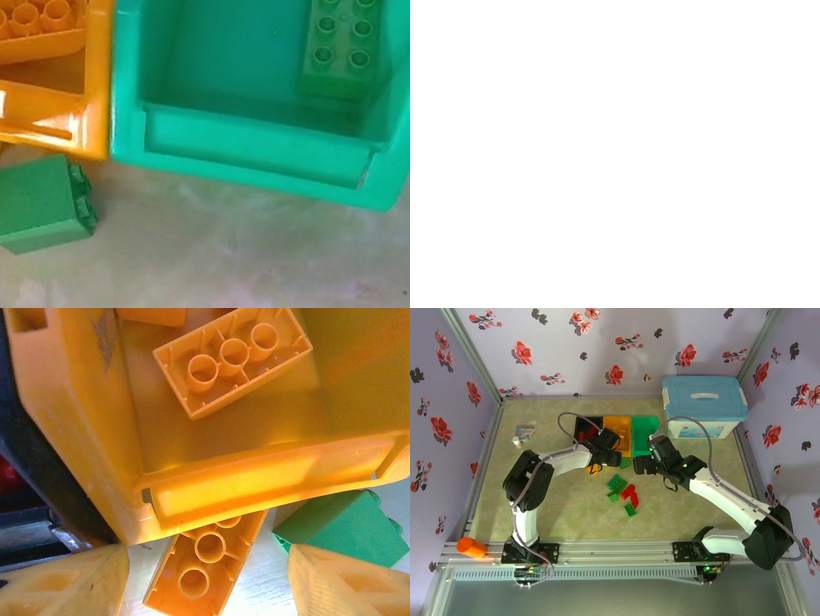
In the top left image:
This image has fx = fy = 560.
Seen from the camera, the green cube at pixel [38, 201] lies at a depth of 23.8 cm.
Subtracting the depth of the spot at [385, 112] from that of the long binned brick at pixel [24, 19] gives 4.3 cm.
The distance between the camera and the spot at [249, 120] comes out to 23.3 cm.
